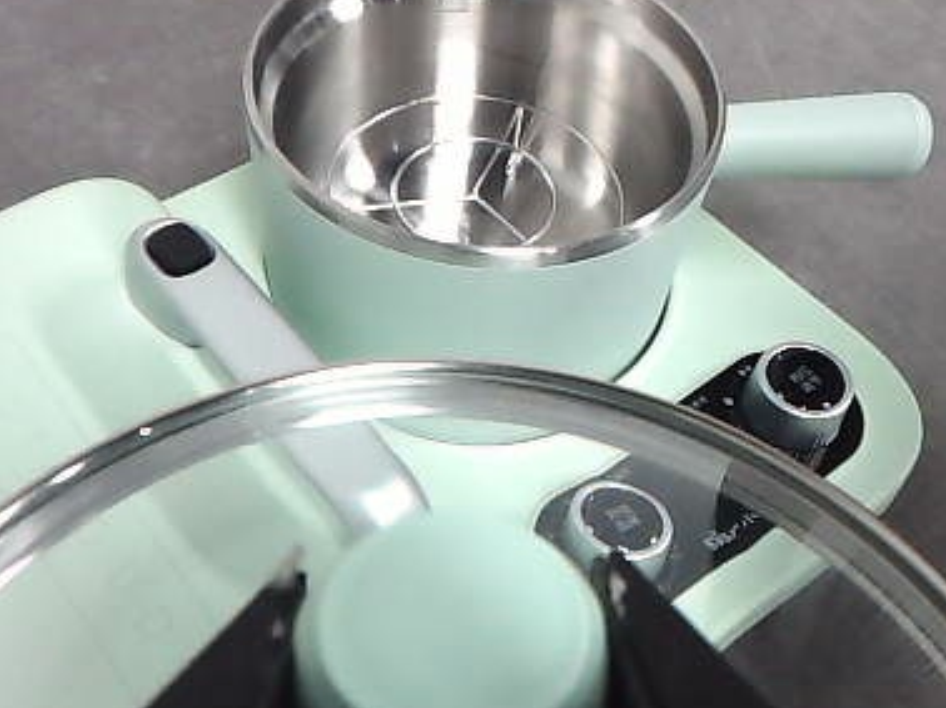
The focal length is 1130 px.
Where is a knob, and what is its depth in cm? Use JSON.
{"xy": [797, 394], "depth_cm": 37.8}
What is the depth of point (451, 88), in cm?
42.5
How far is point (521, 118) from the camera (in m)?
0.427
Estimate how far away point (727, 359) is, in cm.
40.7
